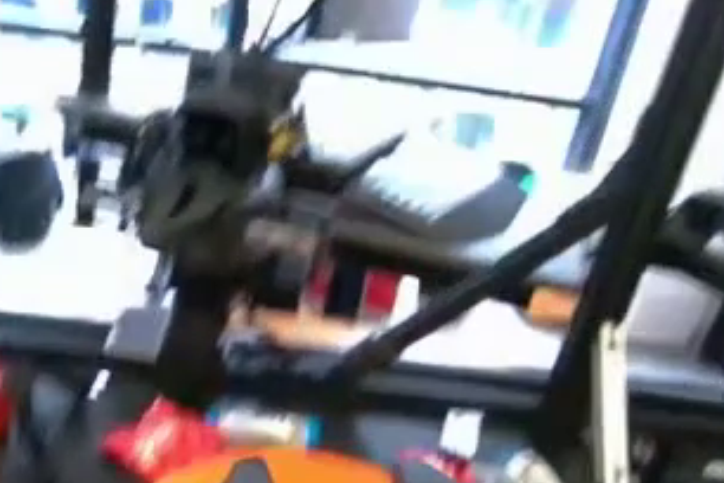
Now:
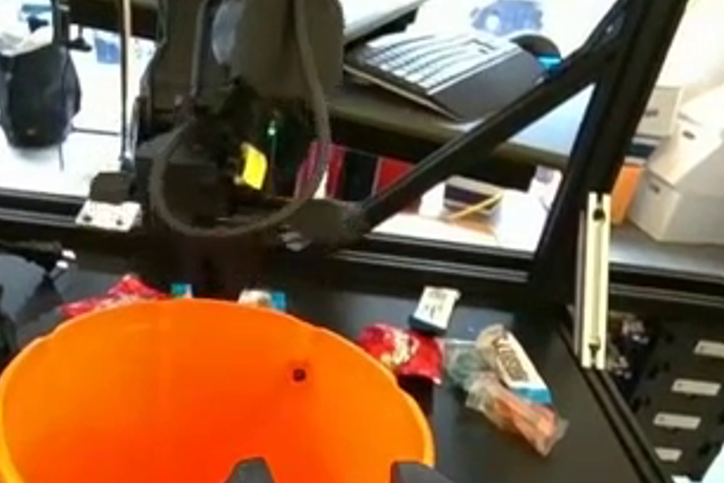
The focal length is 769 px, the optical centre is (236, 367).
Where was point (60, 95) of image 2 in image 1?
[43, 198]
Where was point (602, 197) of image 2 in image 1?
[615, 327]
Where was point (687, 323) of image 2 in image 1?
[694, 442]
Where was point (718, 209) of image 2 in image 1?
[677, 311]
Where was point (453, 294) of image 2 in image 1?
[475, 423]
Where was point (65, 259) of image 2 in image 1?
[97, 388]
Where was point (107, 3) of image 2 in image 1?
[120, 129]
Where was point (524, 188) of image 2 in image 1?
[523, 309]
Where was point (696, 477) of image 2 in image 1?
out of view
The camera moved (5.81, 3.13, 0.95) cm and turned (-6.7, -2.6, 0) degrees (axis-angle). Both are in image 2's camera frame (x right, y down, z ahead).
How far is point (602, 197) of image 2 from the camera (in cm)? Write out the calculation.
Match in image 1: (615, 327)
Lens distortion: small
With the camera's turn undone = (615, 327) rotated by (6.7, 2.6, 0) degrees = (665, 234)
Shift in x = 665 − 602 = 63 px
Pixels from centre = 665 − 236 = 429 px
Depth = (focal length × move right − pixels from centre × move ahead) ÷ shift = (769 × 5.81 − 429 × 0.95) ÷ 63 = (4467.89 − 407.55) ÷ 63 = 4060.34 ÷ 63 = 64.4 cm
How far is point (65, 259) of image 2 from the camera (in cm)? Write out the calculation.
Match in image 1: (97, 388)
Lens distortion: small
With the camera's turn undone = (97, 388) rotated by (6.7, 2.6, 0) degrees = (132, 298)
Shift in x = 132 − 65 = 67 px
Pixels from centre = 132 − 236 = -104 px
Depth = (focal length × move right − pixels from centre × move ahead) ÷ shift = (769 × 5.81 − (-104) × 0.95) ÷ 67 = (4467.89 − (-98.8)) ÷ 67 = 4566.69 ÷ 67 = 68.2 cm
